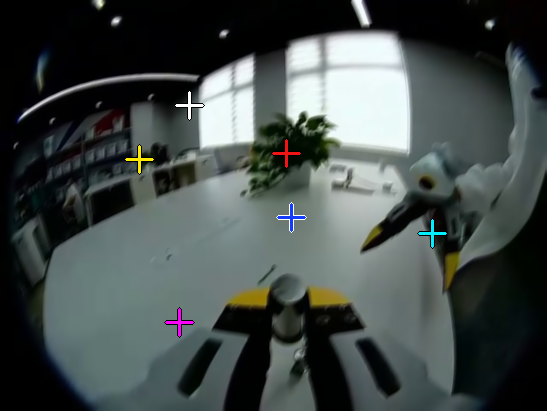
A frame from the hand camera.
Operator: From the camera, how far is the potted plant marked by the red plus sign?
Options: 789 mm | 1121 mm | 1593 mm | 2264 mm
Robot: 789 mm
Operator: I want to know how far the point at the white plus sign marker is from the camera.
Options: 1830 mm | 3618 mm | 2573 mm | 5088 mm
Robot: 3618 mm
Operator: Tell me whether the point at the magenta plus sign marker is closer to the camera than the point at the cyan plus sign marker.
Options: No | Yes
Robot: Yes
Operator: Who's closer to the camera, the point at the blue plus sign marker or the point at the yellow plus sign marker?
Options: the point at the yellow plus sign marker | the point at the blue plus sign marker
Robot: the point at the blue plus sign marker
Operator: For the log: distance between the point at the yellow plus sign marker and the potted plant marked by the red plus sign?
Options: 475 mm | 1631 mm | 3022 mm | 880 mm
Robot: 3022 mm
